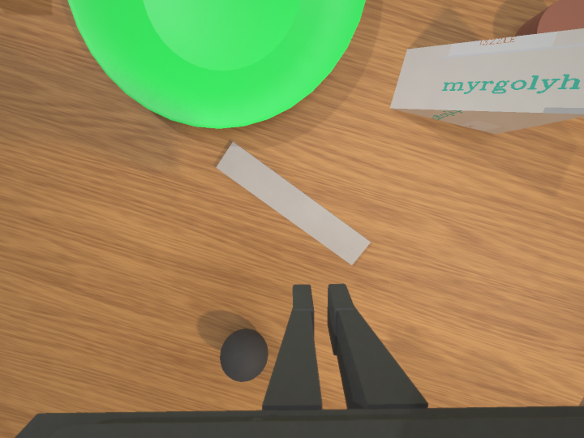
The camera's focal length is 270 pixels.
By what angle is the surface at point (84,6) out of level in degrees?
23°
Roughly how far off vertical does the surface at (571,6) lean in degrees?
90°
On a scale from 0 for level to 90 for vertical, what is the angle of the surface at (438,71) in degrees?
41°
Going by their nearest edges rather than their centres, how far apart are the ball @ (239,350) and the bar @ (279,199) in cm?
9.3 cm
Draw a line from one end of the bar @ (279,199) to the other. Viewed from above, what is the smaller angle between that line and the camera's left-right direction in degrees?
36°
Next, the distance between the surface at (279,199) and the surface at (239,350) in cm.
12.3 cm
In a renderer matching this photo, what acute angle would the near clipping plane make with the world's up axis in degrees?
80°
